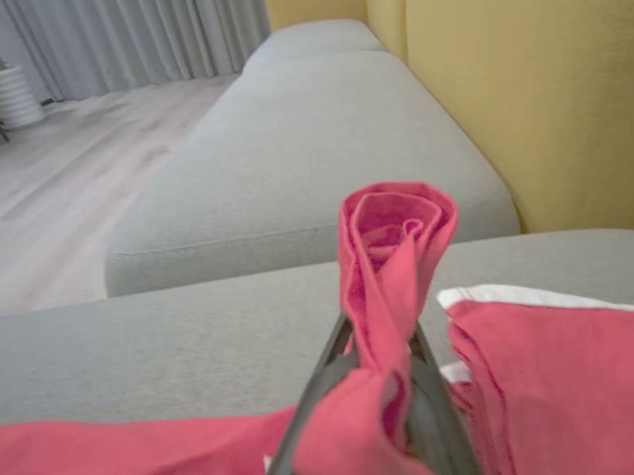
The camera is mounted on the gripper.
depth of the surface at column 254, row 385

0.232 m.

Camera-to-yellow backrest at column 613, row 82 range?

0.341 m.

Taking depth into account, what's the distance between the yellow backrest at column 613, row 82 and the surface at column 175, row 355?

0.451 m.

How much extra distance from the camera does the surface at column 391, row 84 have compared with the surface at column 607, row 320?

0.694 m.

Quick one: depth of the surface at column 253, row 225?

0.489 m.

